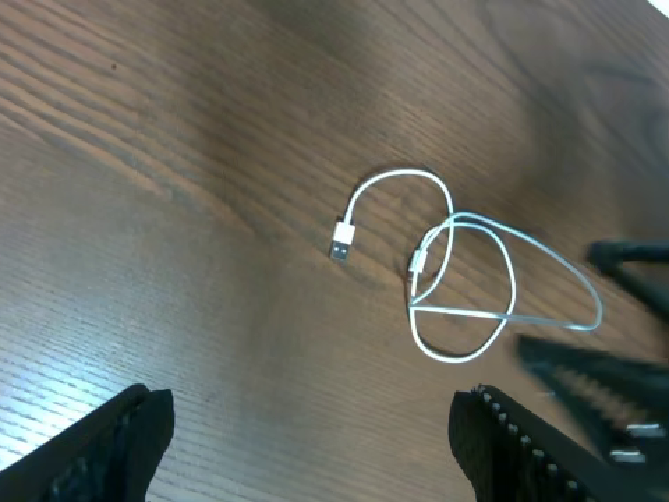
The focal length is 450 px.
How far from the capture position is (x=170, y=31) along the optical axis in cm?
28.5

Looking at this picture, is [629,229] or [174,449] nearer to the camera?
[174,449]

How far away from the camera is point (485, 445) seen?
88 millimetres

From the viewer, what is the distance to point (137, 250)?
0.913 feet

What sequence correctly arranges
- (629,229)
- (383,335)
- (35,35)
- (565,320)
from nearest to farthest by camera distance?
(35,35), (383,335), (565,320), (629,229)

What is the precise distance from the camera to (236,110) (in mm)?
300

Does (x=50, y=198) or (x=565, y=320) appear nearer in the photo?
(x=50, y=198)

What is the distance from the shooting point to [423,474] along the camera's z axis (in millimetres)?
350

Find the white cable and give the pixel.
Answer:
(343,250)

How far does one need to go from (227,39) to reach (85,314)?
0.20m

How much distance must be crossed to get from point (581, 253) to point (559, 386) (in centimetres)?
23.1

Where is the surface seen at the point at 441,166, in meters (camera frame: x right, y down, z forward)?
(0.082, -0.065, 0.355)

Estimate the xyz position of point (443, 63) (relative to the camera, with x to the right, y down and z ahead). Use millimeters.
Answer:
(85, -146, 355)

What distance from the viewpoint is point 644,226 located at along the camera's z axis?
43.2 cm

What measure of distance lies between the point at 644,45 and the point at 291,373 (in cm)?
43.7

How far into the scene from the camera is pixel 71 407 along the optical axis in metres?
0.27

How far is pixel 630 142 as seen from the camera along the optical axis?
0.42 meters

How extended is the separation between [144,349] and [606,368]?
0.817 feet
